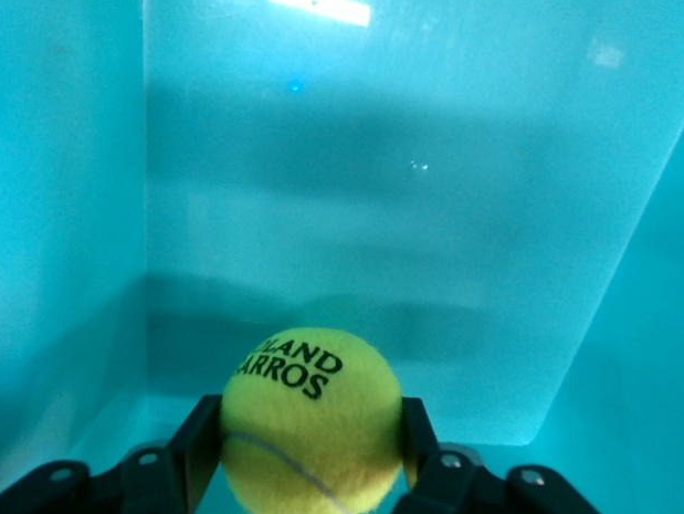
[request] Need depth of the spot at (x=596, y=425) from the camera.
[reply] 21.2 centimeters
[request] Compute the depth of the spot at (x=187, y=70) in camera coordinates.
[reply] 15.9 centimeters
[request] Which has the lower depth value, the spot at (x=571, y=419) or the spot at (x=232, y=227)?
[reply] the spot at (x=232, y=227)
[request] Is the spot at (x=658, y=458) nearer the camera than the spot at (x=94, y=45), or is it the reverse?
[reply] the spot at (x=94, y=45)
[request] Report the depth value at the spot at (x=435, y=273).
[reply] 20.3 centimeters
[request] distance the spot at (x=187, y=70) and the spot at (x=596, y=425)
[reply] 24.7 centimeters
